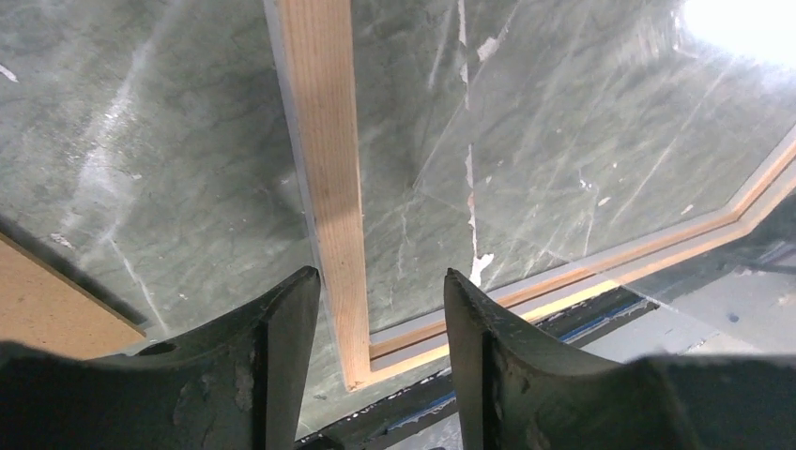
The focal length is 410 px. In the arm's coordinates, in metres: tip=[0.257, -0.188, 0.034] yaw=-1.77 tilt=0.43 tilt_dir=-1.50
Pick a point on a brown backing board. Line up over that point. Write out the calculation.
Brown backing board: at (53, 318)
Spot straight below the gripper: (370, 255)
Error right in the picture: about -0.107 m
Error up in the picture: about 0.001 m
Picture right, in the arm's axes = (cos(yaw), sin(yaw)) = (cos(-1.77), sin(-1.77)) = (-0.198, -0.980)
Picture up, in the arm's axes = (-sin(yaw), cos(yaw)) = (0.980, -0.198)
Move = error right * picture right + error up * picture up = -0.107 * (-0.198, -0.980) + 0.001 * (0.980, -0.198) = (0.022, 0.105) m
Goal = tip + move = (0.257, -0.188) + (0.022, 0.105) = (0.279, -0.083) m
Distance to move = sqrt(0.022^2 + 0.105^2) = 0.107 m
Already lined up (within 0.02 m)? 0.107 >= 0.02, so no
